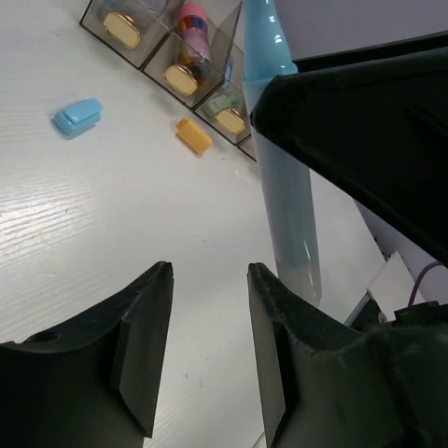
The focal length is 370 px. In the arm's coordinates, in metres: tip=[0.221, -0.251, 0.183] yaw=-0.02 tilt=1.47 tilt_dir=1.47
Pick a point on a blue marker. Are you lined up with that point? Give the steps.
Blue marker: pixel (284, 176)
Going straight down, the gripper lands at: (209, 268)
Error right in the image ≈ -0.021 m, after correcting for the viewing angle (in raw pixels, the point is right of the landing spot)
Error up in the image ≈ -0.001 m
Image right, in the arm's axes = (cos(yaw), sin(yaw)) = (cos(-0.02), sin(-0.02)) = (1.000, -0.020)
Image up, in the arm's axes = (-sin(yaw), cos(yaw)) = (0.020, 1.000)
Move = error right * image right + error up * image up = -0.021 * (1.000, -0.020) + (-0.001) * (0.020, 1.000) = (-0.021, -0.001) m
New position = tip + move = (0.221, -0.251) + (-0.021, -0.001) = (0.200, -0.252) m
Distance to move = sqrt((-0.021)^2 + (-0.001)^2) = 0.021 m
Lined up (within 0.02 m)? 0.021 >= 0.02, so no
